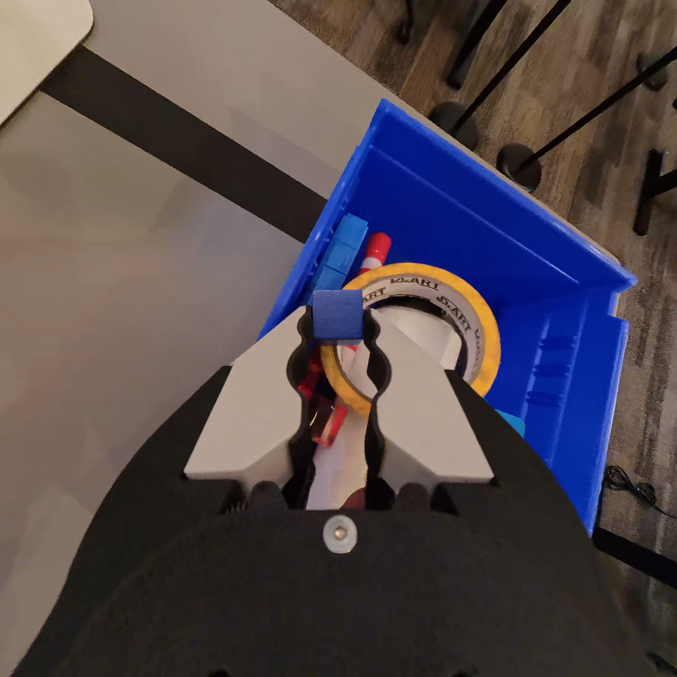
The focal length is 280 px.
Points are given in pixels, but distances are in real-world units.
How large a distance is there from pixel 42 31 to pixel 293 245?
220mm

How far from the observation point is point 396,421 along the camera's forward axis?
7.5cm

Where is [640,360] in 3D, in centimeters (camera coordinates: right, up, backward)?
(153.3, -11.5, -144.5)

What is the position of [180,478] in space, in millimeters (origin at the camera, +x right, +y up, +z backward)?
(-34, -31, -62)

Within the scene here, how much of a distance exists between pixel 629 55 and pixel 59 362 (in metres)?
2.98

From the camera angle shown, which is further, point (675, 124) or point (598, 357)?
point (675, 124)

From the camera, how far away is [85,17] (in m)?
0.21

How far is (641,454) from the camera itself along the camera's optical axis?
1.38m

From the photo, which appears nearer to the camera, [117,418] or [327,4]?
[117,418]

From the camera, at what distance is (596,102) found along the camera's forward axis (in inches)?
61.58

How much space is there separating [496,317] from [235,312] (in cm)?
24.8

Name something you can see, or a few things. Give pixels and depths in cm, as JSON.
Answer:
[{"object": "blue bin", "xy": [476, 227], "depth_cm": 20.6}, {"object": "yellow tape roll", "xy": [485, 322], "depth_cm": 15.7}, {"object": "small blue cube", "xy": [336, 311], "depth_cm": 13.7}, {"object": "red marker", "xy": [379, 249], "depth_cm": 22.3}]

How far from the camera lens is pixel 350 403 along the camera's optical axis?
149 mm

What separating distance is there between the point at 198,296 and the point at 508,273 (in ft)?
0.81

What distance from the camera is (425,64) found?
4.102ft

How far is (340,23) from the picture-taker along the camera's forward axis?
44.99 inches

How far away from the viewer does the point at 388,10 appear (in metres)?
1.22

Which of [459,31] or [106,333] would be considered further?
[459,31]
